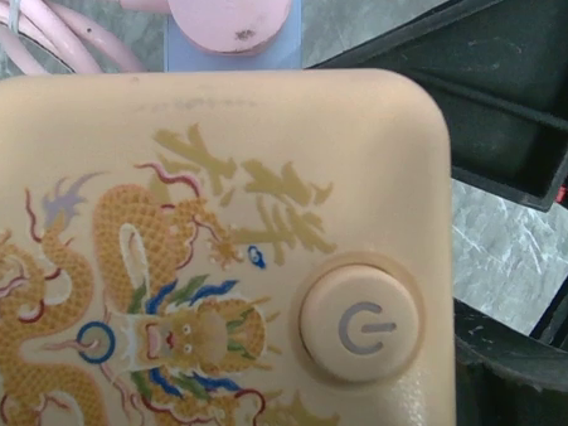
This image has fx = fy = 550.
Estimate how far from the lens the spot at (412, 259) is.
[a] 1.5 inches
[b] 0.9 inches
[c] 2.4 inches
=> [c] 2.4 inches
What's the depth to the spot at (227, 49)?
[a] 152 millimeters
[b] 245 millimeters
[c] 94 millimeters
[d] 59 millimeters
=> [a] 152 millimeters
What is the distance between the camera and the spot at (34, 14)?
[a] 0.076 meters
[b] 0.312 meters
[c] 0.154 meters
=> [c] 0.154 meters
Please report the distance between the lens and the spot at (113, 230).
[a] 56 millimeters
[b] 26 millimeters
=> [a] 56 millimeters
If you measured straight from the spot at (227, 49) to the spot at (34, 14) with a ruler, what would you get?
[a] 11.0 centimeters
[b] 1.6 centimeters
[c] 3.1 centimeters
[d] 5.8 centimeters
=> [d] 5.8 centimeters
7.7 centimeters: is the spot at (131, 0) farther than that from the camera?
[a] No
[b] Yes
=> [b] Yes
